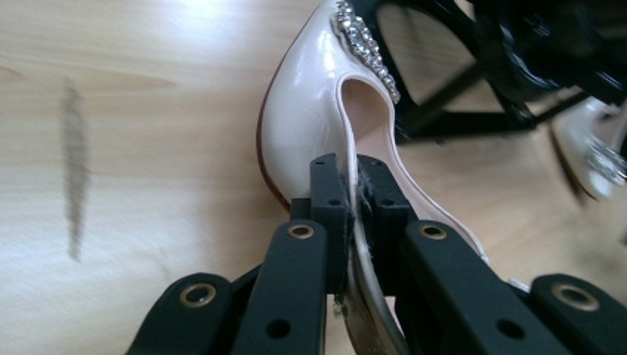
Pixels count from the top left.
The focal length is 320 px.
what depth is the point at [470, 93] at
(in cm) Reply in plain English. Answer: The range from the camera to the point at [470, 93] is 38.2 cm.
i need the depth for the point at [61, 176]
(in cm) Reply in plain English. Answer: The point at [61, 176] has a depth from the camera of 14.7 cm.
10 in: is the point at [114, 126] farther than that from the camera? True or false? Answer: false
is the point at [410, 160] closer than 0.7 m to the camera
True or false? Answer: true
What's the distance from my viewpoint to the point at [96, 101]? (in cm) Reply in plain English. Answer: The camera sees the point at [96, 101] at a depth of 16.8 cm.
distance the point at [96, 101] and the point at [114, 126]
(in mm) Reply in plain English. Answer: In the real scene, the point at [96, 101] and the point at [114, 126] are separated by 17 mm, point to point.
